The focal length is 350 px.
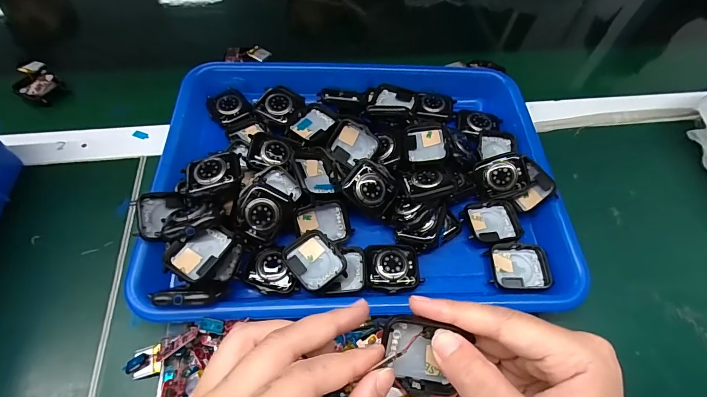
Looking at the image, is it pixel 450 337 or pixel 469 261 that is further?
pixel 469 261

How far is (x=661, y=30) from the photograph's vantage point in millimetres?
915

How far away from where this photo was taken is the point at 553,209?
286 millimetres

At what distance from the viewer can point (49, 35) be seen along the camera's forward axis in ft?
3.97

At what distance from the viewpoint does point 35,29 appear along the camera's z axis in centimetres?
116.5

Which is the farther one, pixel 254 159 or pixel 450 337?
pixel 254 159

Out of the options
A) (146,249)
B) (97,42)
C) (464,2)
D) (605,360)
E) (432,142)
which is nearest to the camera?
(605,360)

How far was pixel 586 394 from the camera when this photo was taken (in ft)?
0.49

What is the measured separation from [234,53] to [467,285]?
1.160ft

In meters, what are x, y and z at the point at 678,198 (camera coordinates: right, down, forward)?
(0.313, 0.000, 0.341)

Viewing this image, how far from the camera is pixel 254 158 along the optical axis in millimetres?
285

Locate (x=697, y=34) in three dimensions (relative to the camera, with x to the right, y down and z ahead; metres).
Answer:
(0.912, -0.435, 0.937)

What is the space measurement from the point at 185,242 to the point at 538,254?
0.869 ft

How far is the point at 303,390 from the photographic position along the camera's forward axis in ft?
0.44

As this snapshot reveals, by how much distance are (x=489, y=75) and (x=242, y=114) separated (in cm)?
25.1

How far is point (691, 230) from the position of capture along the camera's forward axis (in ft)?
1.06

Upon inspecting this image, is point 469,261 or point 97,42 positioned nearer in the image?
point 469,261

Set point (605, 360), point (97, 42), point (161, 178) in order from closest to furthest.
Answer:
point (605, 360), point (161, 178), point (97, 42)

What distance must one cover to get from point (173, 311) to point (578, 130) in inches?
16.15

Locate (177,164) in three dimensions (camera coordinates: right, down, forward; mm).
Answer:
(-146, -28, 293)

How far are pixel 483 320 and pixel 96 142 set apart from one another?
394 mm

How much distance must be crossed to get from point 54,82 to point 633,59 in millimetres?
1192

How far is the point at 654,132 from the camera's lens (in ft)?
1.24
